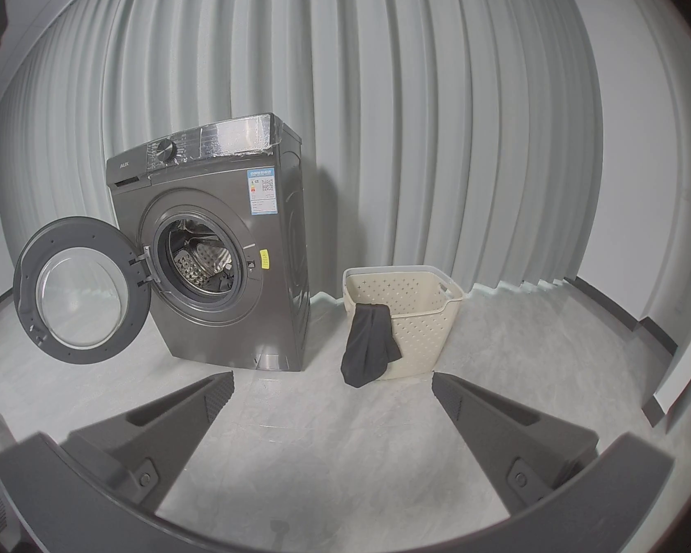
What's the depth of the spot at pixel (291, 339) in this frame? About 68.1 centimeters from the camera.
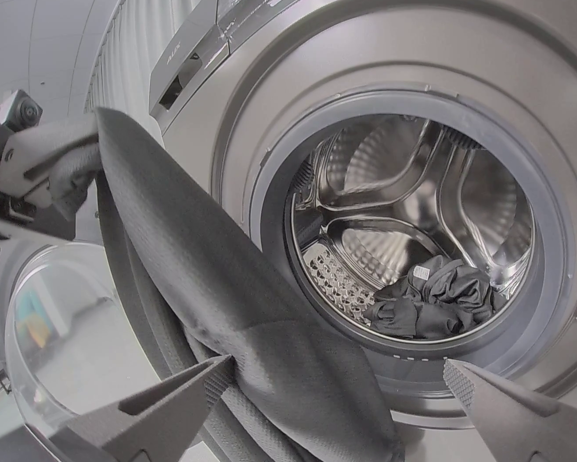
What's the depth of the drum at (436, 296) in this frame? About 32.4 centimeters from the camera.
